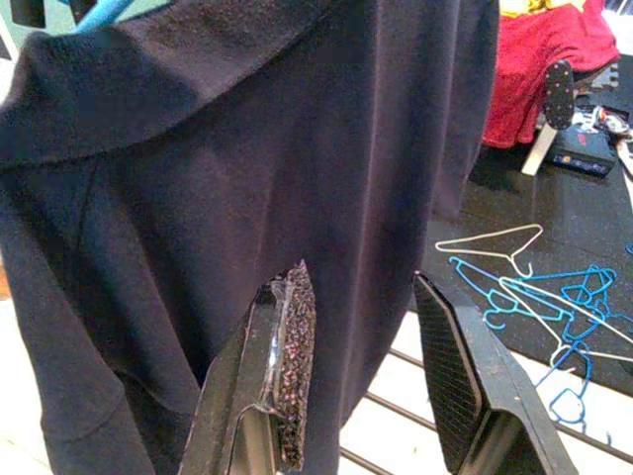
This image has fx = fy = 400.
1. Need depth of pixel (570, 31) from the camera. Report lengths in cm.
102.2 cm.
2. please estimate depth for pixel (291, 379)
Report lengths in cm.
7.7 cm.
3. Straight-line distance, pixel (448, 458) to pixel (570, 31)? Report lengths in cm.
126.3 cm.
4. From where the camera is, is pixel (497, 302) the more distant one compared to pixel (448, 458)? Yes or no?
Yes.
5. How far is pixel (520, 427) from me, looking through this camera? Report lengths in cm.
6.4 cm.
